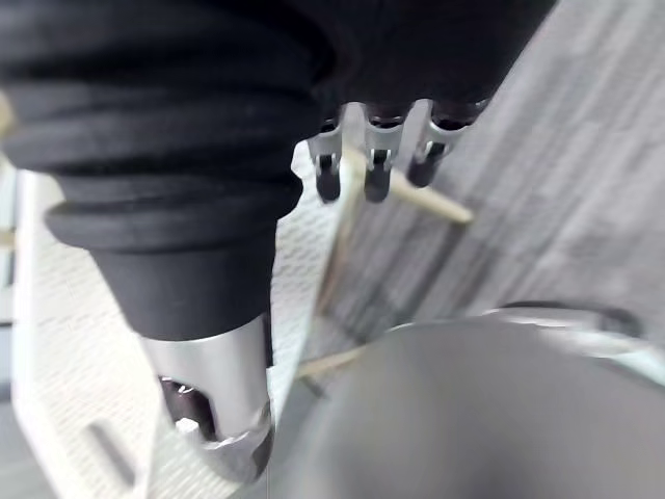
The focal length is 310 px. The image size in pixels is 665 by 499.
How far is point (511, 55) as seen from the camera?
69mm

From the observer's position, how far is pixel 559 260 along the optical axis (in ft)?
1.634

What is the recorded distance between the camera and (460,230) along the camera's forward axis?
587 millimetres

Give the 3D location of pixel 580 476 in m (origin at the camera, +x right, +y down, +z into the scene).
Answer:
(0.127, 0.106, 0.152)

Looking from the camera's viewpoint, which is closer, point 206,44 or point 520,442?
point 206,44

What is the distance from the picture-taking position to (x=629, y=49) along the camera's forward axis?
0.447 metres

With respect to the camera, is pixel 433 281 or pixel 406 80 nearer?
pixel 406 80

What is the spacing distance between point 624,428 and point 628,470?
2.2 centimetres

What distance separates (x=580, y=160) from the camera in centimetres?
48.3

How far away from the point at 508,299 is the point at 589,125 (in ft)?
0.970

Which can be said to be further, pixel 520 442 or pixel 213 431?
pixel 520 442

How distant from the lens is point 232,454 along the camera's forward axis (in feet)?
0.258

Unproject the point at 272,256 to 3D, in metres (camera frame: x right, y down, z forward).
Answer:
(-0.010, -0.001, 0.065)

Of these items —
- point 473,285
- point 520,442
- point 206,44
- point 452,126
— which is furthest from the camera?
point 473,285

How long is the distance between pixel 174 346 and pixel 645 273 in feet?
2.011

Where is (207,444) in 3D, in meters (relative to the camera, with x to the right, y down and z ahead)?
(-0.028, 0.044, 0.075)

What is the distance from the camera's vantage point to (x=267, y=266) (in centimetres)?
6.4

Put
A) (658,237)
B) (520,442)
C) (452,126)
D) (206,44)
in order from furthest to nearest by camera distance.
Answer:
(658,237), (520,442), (452,126), (206,44)

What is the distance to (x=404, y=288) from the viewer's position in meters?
0.653

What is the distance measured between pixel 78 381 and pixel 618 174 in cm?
75.4

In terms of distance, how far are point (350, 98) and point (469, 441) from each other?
0.189 metres

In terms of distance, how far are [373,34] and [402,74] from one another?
0.047 feet

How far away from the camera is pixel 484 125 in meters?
0.564
